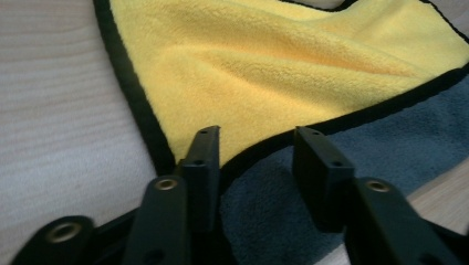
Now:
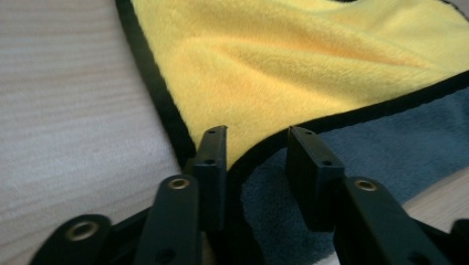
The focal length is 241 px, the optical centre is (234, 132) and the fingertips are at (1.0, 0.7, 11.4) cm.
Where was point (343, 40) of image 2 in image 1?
[328, 47]
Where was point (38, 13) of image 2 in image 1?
[12, 37]
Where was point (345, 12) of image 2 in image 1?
[332, 21]
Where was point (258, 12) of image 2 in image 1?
[241, 20]
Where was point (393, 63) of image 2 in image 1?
[378, 70]
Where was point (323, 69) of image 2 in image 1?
[306, 76]
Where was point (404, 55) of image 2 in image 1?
[389, 62]
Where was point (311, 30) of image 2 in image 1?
[295, 38]
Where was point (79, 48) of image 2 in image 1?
[58, 73]
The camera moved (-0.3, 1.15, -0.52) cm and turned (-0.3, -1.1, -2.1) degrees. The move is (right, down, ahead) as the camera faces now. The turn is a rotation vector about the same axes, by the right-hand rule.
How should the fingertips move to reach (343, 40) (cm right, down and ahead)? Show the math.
In image 1: (328, 47)
Lens distortion: small
With the camera's turn undone = (328, 47) rotated by (0.3, 1.1, 2.1) degrees = (337, 49)
Disparity in y = 49 − 40 = 9 px, too small to triangulate
Estimated depth ≈ 17.5 cm
Right of the camera = (x − centre x) × depth ÷ focal length = (343 − 234) × 17.5 ÷ 241 = 7.9 cm
Down from the camera = (y − centre y) × depth ÷ focal length = (40 − 132) × 17.5 ÷ 241 = -6.7 cm
From the fingertips = (right, down, depth) − fingertips = (7.9, -6.7, 17.5) − (1.0, 0.7, 11.4) = (6.9, -7.4, 6.1) cm
Between the fingers? no
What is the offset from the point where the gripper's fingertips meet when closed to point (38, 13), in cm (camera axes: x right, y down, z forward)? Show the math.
In image 1: (12, 37)
Lens distortion: small
With the camera's turn undone = (12, 37) rotated by (0.3, 1.1, 2.1) degrees = (24, 29)
Disparity in y = 29 − 13 = 16 px
Pixels from centre = 29 − 132 = -103 px
Depth = (focal length × move down − pixels from centre × move ahead) ÷ disparity = (241 × 1.15 − (-103) × (-0.52)) ÷ 16 = (277.15 − 53.56) ÷ 16 = 223.59 ÷ 16 = 14.0 cm
Right of the camera ≈ -11.6 cm
Down from the camera ≈ -7.1 cm
From the fingertips = (right, down, depth) − fingertips = (-11.6, -7.1, 14.0) − (1.0, 0.7, 11.4) = (-12.6, -7.8, 2.6) cm
Between the fingers? no
